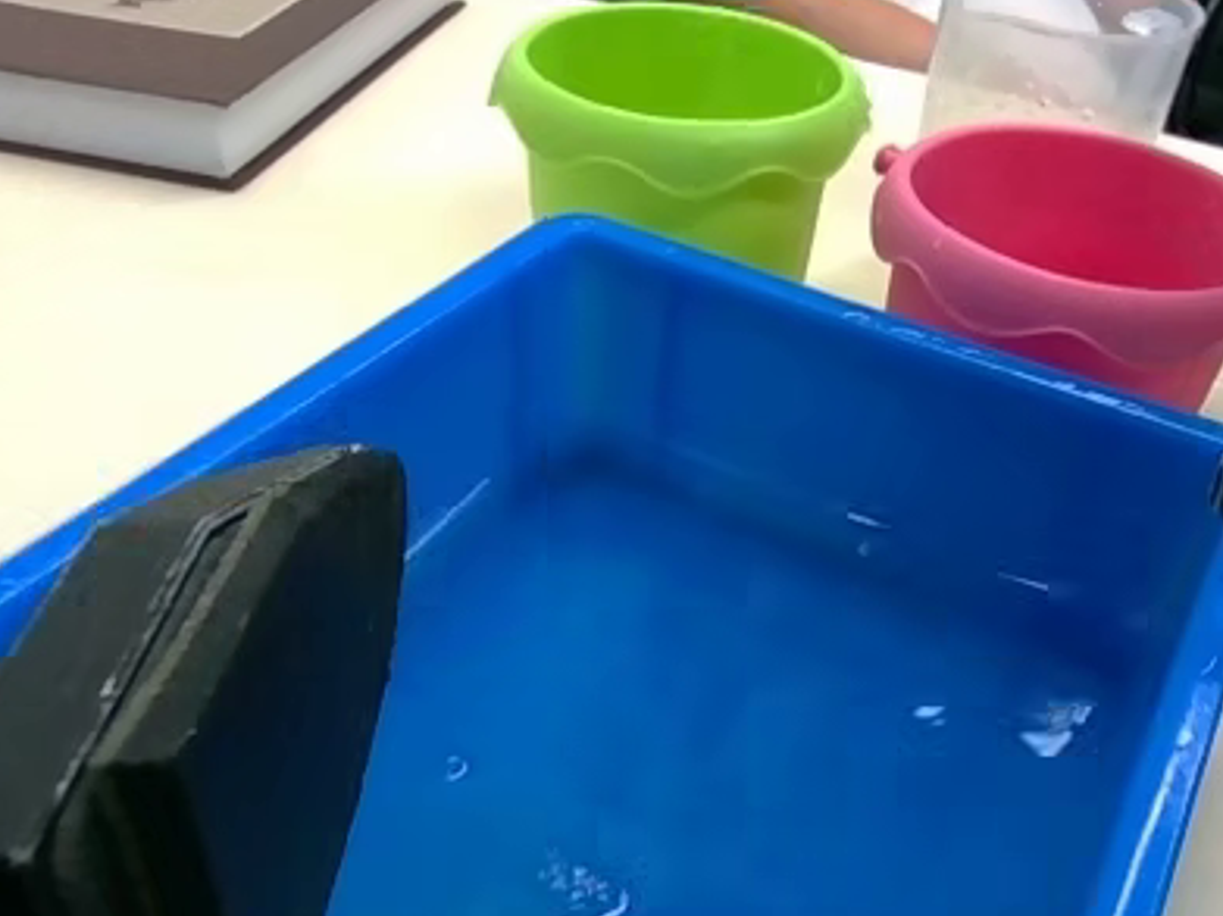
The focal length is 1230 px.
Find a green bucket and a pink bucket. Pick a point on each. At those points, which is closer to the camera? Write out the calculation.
Green bucket: pixel (645, 135), depth ≈ 32.5 cm
Pink bucket: pixel (1099, 257), depth ≈ 37.3 cm
Depths: 32.5 < 37.3
Closer: green bucket
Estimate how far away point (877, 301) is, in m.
0.451
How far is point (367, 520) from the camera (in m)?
0.088
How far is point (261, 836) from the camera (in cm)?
6.6
